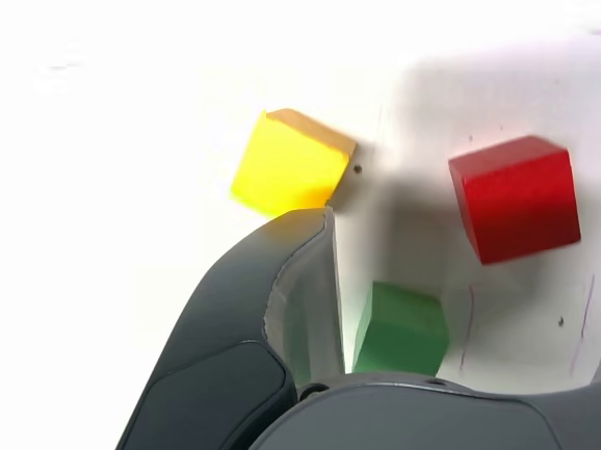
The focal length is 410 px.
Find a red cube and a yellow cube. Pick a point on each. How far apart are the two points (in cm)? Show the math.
Red cube: pixel (515, 199), depth: about 16.1 cm
Yellow cube: pixel (290, 163), depth: about 16.7 cm
Difference in the image plane: about 9.1 cm
Depth difference = 16.7 - 16.1 = 0.6 cm
Straight-line distance = sqrt(difference in the image plane^2 + depth difference^2) = sqrt(9.1^2 + 0.6^2) = 9.1 cm
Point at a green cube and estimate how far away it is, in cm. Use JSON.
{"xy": [400, 331], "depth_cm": 19.4}
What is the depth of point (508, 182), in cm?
15.9
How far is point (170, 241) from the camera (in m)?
0.234
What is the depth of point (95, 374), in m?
0.284
